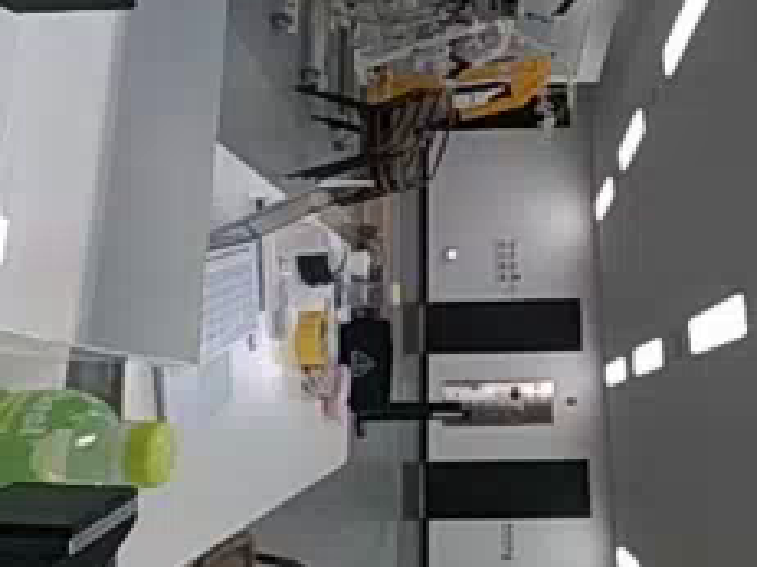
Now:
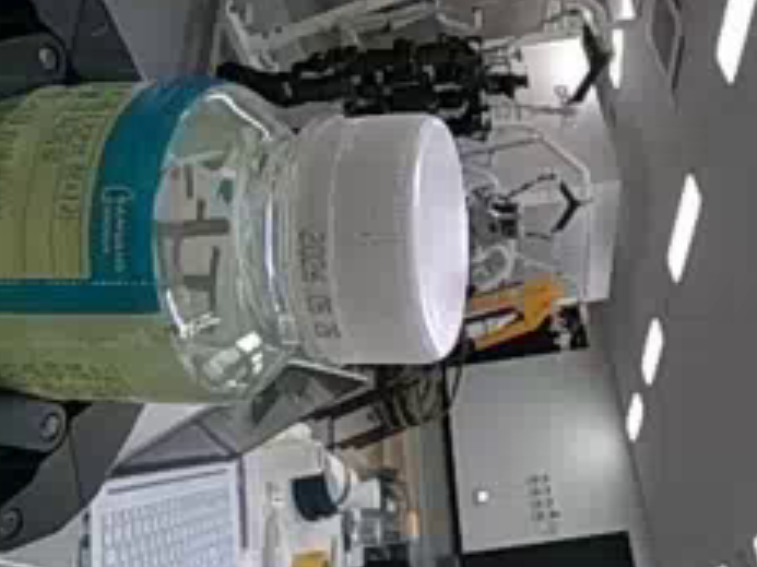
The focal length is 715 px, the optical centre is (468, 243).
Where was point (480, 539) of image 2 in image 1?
[444, 291]
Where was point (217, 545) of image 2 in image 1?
[243, 308]
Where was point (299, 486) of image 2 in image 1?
[305, 261]
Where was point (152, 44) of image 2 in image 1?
out of view
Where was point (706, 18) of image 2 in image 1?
out of view
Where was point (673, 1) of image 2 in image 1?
out of view
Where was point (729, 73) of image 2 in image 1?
out of view
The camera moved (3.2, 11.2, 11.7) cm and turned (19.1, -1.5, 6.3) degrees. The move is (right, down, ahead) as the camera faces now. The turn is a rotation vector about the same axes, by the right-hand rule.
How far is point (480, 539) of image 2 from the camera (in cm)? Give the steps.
In image 1: (444, 291)
Lens distortion: small
Without the rotation = (444, 291) rotated by (-19.1, 1.5, -6.3) degrees = (481, 547)
Shift in y = 547 − 539 = 8 px, too small to triangulate
Depth by eye ≈ 826.5 cm
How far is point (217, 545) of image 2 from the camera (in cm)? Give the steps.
In image 1: (243, 308)
Lens distortion: small
Without the rotation = (243, 308) rotated by (-19.1, 1.5, -6.3) degrees = (266, 590)
Shift in x = 266 − 217 = 49 px
Pixels from centre = 266 − 468 = -202 px
Depth = (focal length × move right − pixels from centre × move ahead) / shift = (715 × 3.2 − (-202) × 11.7) / 49 = (2288 − (-2363.4)) / 49 = 4651.4 / 49 = 94.9 cm
